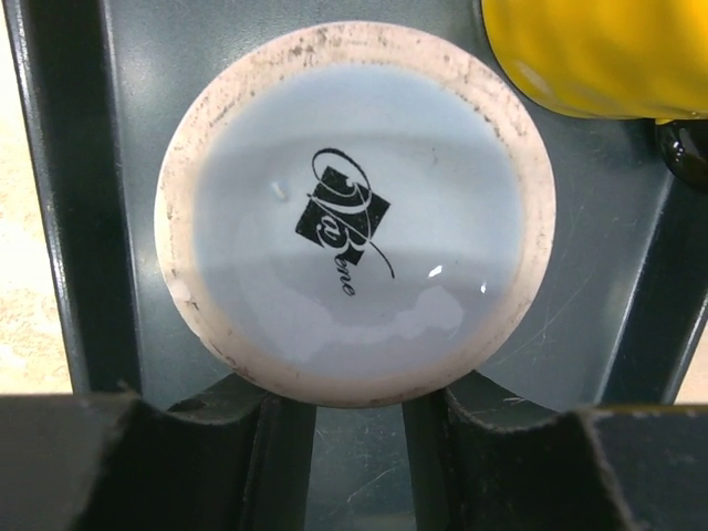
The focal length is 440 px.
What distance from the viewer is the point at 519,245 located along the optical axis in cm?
8.6

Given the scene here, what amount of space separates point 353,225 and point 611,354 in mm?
170

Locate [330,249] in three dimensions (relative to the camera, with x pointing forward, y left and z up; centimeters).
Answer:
(8.5, 0.6, 0.4)

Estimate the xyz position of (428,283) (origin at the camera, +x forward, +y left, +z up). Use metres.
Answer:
(0.086, -0.013, -0.002)

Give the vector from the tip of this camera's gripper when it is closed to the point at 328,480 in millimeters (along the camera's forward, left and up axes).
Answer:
(63, 16, -85)

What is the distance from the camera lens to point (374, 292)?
8.6 cm

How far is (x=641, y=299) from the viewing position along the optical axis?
0.612ft

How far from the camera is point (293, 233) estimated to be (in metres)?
0.085

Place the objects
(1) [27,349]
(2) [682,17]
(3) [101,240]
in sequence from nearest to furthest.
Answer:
(2) [682,17] → (3) [101,240] → (1) [27,349]

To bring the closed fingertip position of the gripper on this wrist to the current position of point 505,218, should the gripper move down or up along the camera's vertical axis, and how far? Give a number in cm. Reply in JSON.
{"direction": "up", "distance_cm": 2.8}

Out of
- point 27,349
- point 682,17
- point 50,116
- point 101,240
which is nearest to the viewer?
point 682,17

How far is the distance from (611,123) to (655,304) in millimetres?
78

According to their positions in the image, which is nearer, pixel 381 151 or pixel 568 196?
pixel 381 151

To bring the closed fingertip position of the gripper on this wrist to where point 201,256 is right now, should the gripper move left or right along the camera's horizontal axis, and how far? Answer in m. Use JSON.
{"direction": "left", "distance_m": 0.030}

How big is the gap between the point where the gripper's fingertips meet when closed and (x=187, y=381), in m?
0.087

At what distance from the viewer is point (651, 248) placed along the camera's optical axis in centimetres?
18.1

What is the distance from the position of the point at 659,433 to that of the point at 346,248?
0.061m

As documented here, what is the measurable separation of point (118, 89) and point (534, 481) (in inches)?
6.47

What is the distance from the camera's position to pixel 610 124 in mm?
163

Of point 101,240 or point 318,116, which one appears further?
point 101,240

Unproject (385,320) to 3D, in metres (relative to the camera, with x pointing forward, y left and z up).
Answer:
(0.086, -0.005, -0.009)

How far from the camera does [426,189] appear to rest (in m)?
0.084

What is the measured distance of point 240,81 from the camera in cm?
7.9

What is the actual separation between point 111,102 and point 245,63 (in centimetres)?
9.3

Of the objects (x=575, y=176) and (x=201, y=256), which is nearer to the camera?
(x=201, y=256)

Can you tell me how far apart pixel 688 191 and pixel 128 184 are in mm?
211

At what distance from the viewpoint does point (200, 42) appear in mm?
142
